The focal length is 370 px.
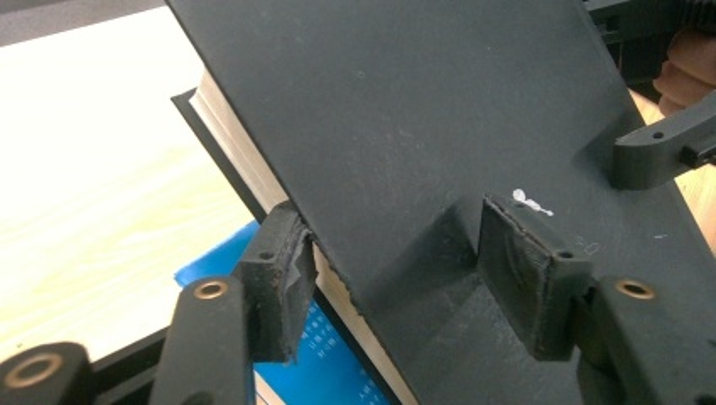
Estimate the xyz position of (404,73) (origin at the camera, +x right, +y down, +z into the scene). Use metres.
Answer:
(0.015, -0.042, 0.117)

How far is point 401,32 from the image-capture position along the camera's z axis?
0.12 meters

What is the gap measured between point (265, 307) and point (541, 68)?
132 millimetres

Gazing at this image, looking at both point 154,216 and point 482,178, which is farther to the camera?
point 154,216

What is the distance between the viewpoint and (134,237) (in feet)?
0.82

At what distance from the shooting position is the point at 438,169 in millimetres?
117

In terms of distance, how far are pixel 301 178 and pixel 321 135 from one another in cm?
1.4

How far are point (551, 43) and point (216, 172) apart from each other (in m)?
0.24

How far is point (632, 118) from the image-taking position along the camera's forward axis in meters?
0.15

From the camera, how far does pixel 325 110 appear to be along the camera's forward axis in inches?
4.19

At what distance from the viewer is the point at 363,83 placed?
112 millimetres

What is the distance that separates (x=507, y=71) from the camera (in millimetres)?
132

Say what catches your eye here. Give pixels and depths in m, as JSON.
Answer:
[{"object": "black cover", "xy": [404, 108], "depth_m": 0.116}]

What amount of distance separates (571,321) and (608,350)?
0.048ft

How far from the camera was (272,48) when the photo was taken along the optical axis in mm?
103

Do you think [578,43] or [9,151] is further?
[9,151]

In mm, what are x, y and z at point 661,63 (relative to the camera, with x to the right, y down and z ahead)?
(150, -69, 180)
